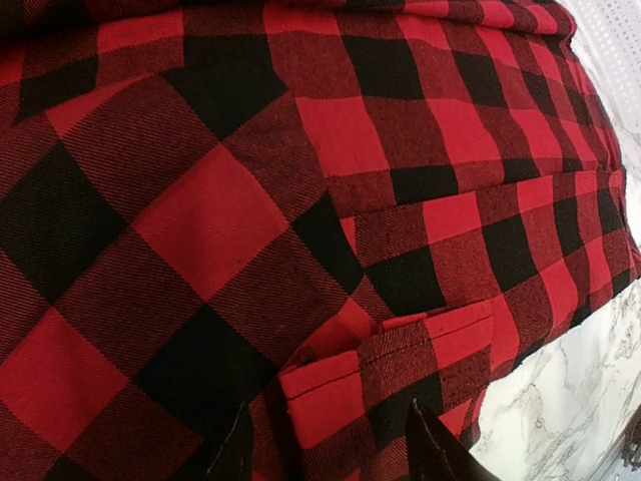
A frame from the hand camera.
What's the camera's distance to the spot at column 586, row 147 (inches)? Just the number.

9.3

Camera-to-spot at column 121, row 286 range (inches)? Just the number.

3.6

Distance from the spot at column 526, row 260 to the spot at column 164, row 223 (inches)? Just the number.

7.3

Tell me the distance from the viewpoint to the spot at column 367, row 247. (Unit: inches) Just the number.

5.4

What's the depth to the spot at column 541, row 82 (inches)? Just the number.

8.8

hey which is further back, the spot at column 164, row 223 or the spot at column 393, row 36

spot at column 393, row 36

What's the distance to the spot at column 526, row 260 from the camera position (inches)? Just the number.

6.9

